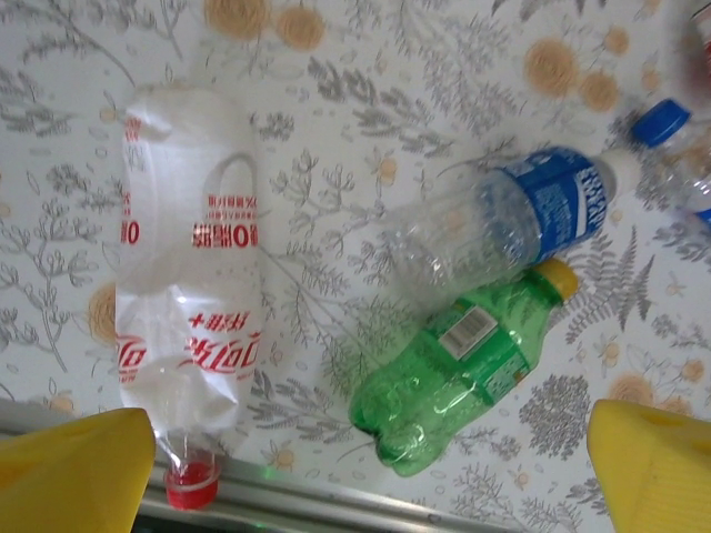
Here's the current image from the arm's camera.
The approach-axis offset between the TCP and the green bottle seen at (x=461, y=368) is 12 cm.
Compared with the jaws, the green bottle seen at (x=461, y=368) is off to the right.
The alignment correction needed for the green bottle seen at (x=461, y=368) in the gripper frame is 5 cm right and 8 cm down.
